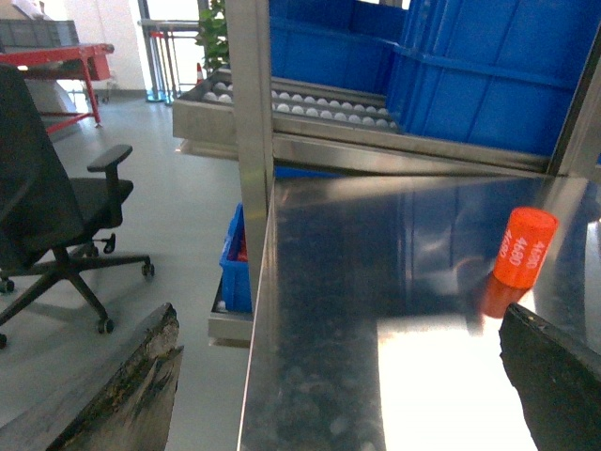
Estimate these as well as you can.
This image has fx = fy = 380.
Let me check the distance from the spot at 555,308 to the spot located at 524,246.
About 7.5 cm

In terms of depth, which comes first from the camera: the spot at 555,308 or the spot at 583,54?
The spot at 555,308

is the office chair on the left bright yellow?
no, it's black

From where this photo was taken, how far away is the spot at 497,181?
About 73.1 cm

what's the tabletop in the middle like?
smooth, shiny metal

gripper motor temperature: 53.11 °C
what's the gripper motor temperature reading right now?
the gripper motor is at 53.11 °C.

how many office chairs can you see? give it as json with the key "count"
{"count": 1}

